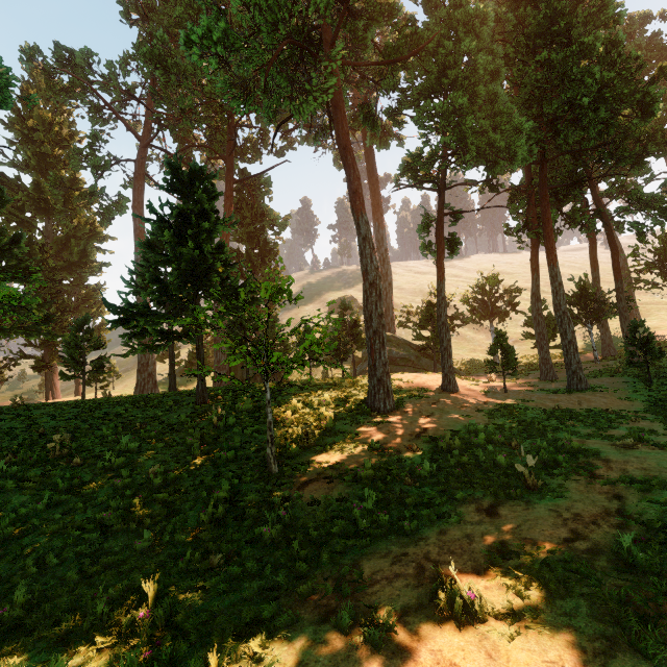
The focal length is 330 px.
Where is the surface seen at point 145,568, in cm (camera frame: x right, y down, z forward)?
(-326, 408, 579)

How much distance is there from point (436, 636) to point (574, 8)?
97.8 ft

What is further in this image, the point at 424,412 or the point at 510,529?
the point at 424,412

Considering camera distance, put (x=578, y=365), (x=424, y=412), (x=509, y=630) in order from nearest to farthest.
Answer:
(x=509, y=630) → (x=424, y=412) → (x=578, y=365)

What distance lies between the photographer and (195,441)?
10789 mm

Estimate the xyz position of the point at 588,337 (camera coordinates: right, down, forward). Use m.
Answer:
(27.53, 0.39, 36.03)

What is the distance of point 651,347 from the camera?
712 inches

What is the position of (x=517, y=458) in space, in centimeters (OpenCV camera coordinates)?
(507, 343, 920)

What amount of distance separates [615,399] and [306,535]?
18.5 metres

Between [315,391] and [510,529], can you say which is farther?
[315,391]

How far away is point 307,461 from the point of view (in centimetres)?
973

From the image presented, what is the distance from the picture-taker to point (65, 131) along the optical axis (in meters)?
40.0

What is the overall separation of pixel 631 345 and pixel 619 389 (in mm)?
2843

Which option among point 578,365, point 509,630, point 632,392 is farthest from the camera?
point 578,365

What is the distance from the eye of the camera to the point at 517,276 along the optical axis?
2650 inches

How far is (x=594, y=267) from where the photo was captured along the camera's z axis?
29.4 m

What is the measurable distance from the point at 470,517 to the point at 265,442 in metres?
6.75

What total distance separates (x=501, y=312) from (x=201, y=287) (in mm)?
29771

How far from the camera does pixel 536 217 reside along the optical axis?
24.9 m

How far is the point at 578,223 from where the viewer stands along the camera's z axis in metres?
25.3

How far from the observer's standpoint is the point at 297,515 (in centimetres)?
715

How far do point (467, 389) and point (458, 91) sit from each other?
15.9m

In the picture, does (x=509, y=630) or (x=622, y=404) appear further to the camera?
(x=622, y=404)
